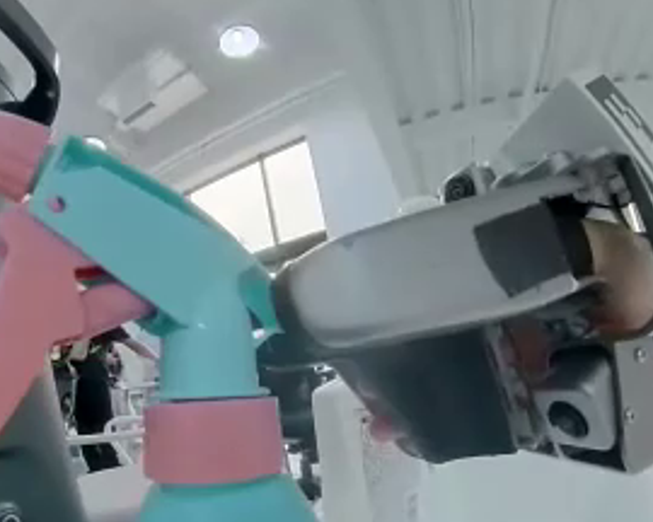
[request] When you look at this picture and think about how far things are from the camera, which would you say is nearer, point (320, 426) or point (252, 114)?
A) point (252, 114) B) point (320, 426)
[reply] B
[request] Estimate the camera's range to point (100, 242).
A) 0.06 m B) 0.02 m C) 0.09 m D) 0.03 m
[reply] C
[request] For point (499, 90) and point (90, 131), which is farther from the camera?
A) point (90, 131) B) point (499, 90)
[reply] A
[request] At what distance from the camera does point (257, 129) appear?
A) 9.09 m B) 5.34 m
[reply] B
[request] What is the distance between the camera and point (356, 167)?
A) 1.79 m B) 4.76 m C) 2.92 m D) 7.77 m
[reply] B
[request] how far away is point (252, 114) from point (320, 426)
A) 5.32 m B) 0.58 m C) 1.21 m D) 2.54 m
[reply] A
